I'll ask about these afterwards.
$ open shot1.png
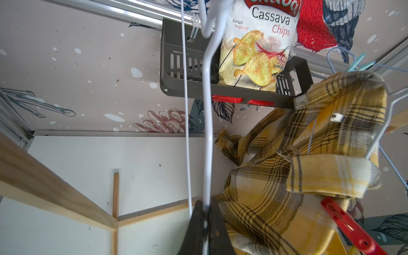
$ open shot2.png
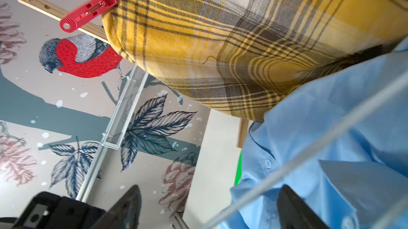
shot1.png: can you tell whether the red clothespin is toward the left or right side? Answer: Right
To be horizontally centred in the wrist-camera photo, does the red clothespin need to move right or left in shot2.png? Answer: Right
